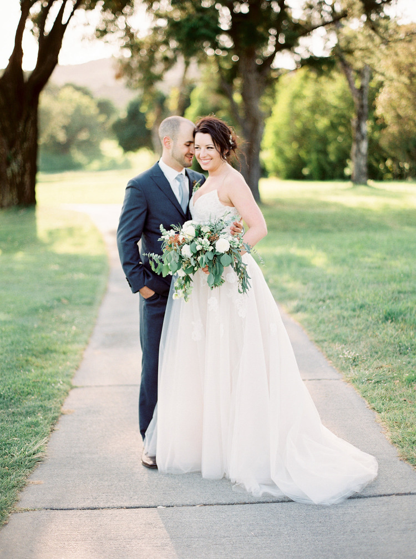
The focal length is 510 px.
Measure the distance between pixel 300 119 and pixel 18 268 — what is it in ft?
124

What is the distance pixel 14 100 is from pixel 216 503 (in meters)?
16.9

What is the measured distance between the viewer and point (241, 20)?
16516mm

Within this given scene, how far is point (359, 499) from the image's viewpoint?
3.05 m

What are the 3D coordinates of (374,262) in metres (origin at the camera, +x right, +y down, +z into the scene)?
(3.11, -0.32, 9.42)

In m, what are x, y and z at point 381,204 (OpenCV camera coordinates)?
(6.87, -2.97, 20.03)

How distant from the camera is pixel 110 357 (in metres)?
5.78

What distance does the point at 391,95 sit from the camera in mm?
27188

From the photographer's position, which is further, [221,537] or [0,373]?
[0,373]

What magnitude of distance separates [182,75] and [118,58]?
8.48 m

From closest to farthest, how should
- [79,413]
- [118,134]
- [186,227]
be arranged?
[186,227] < [79,413] < [118,134]

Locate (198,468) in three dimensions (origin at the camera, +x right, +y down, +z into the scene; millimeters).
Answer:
(-67, 1308, 3506)

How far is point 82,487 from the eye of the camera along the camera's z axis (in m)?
3.30

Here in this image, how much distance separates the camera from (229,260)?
306 centimetres

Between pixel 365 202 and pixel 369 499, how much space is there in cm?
1949

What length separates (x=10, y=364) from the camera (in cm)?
534

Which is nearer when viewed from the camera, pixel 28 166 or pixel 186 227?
pixel 186 227

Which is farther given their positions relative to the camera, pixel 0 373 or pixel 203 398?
pixel 0 373

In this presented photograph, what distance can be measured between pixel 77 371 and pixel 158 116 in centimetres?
3345

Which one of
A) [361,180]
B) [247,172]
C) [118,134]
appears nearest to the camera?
[247,172]

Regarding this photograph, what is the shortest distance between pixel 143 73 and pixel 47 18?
4987 millimetres

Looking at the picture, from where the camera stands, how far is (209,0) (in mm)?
15906

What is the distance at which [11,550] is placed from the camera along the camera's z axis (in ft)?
8.80
